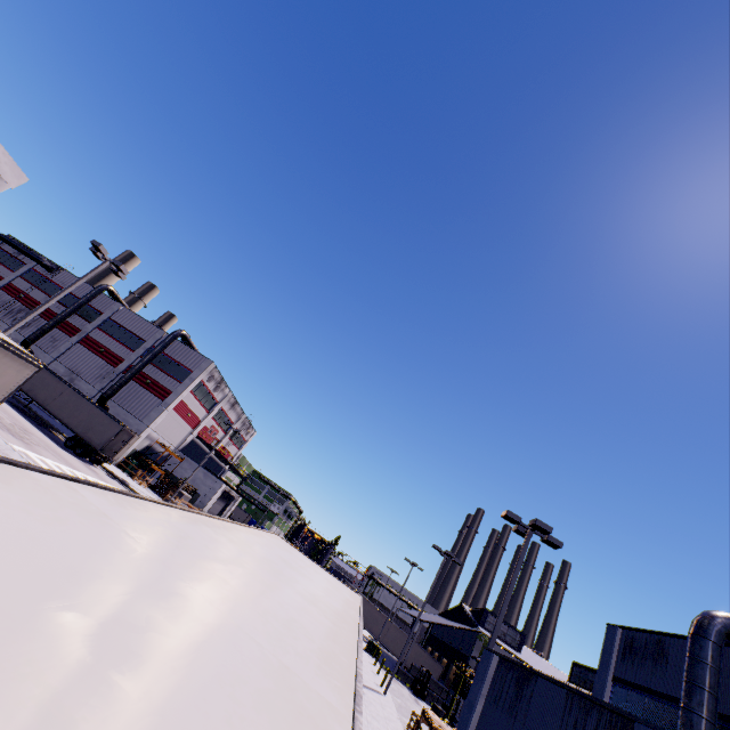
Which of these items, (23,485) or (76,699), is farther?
(23,485)

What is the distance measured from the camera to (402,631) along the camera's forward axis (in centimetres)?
4612

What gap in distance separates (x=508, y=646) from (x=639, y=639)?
2933cm

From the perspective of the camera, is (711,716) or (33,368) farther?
(711,716)

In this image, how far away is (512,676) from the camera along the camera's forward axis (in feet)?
35.3

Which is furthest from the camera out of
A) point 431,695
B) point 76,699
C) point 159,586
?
point 431,695

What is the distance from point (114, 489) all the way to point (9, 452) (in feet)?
68.8

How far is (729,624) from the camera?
45.7 feet

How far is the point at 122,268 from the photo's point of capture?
19234 millimetres

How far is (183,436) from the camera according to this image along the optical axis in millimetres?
47219

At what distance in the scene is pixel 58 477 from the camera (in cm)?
271

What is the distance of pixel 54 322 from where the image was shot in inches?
1772

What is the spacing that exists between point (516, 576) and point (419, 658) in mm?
41059

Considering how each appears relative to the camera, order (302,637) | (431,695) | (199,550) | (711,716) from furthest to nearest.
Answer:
(431,695)
(711,716)
(199,550)
(302,637)

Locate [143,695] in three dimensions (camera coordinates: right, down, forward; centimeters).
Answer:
(-76, 113, 125)

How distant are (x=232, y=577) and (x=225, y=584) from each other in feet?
1.09

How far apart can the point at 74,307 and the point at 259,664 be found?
5792 centimetres

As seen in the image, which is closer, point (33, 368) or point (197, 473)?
point (33, 368)

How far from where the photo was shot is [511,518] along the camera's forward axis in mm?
15438

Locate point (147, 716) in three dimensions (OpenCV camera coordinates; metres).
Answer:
(-0.70, 1.14, 1.18)

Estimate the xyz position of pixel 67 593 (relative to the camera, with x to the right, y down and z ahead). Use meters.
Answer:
(-1.22, 0.94, 1.50)

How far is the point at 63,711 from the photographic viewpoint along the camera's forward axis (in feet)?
3.30

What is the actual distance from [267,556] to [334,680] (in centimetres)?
332
